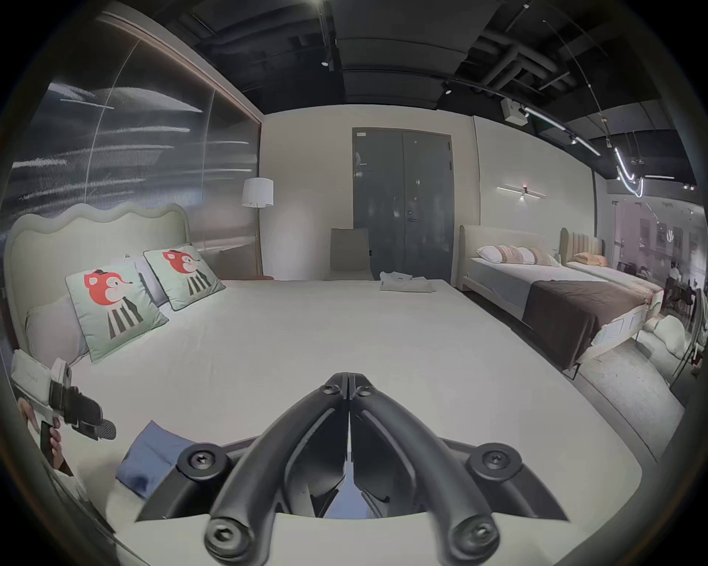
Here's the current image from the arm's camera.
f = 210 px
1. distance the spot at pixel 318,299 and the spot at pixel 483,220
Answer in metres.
Just about 2.891 metres.
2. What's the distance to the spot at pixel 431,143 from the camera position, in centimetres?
Roughly 245.6 centimetres.
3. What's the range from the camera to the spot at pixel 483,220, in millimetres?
Close to 2672 millimetres.
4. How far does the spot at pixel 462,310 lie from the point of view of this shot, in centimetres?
83.0 centimetres.
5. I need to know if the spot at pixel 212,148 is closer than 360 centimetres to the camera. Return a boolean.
true
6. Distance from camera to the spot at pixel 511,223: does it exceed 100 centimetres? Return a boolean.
true
